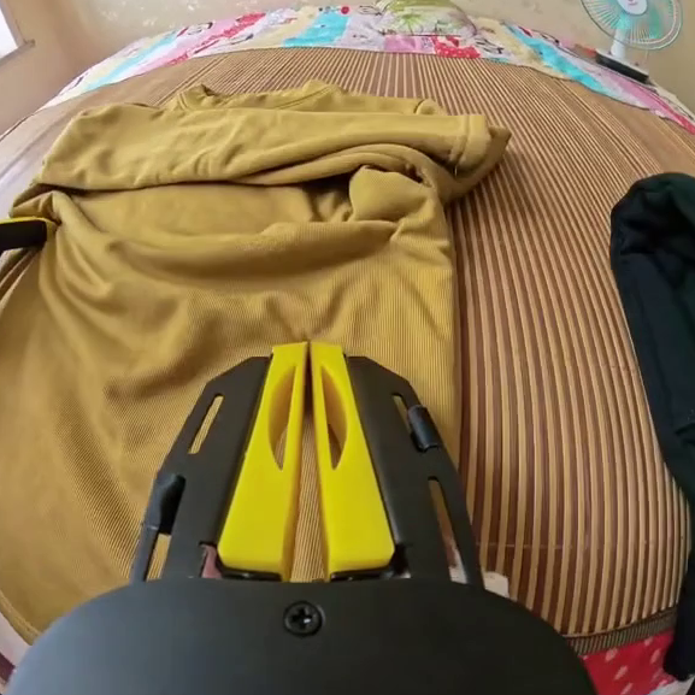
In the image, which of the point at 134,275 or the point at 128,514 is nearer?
the point at 128,514

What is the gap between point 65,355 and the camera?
0.566 ft

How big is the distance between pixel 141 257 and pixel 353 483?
225 millimetres

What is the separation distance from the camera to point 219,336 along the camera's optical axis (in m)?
0.183

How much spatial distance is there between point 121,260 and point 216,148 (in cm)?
14.0

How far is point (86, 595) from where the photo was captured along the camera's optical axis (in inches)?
4.14

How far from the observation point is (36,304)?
197 mm

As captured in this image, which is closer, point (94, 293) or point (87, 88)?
point (94, 293)

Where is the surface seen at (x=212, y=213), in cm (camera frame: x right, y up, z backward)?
(-10.5, 10.8, -24.3)

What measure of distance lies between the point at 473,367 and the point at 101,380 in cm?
21.5

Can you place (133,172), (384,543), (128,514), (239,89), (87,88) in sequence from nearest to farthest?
(384,543)
(128,514)
(133,172)
(239,89)
(87,88)

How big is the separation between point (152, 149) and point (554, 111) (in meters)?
0.551

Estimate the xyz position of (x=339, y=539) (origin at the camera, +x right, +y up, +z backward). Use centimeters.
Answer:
(-0.1, -3.8, -6.1)

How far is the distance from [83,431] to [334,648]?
184 mm

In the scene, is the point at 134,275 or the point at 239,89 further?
the point at 239,89

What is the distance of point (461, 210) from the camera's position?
25.0 cm

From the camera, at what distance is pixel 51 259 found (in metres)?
0.221

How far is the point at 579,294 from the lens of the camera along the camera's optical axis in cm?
20.6

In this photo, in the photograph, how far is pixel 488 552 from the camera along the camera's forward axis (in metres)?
0.131

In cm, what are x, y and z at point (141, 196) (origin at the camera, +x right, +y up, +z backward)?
(-18.7, 14.3, -25.7)

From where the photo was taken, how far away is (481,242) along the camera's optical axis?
0.230 m

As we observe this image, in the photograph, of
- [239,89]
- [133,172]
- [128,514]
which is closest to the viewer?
[128,514]

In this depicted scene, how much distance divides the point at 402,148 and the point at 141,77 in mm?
823
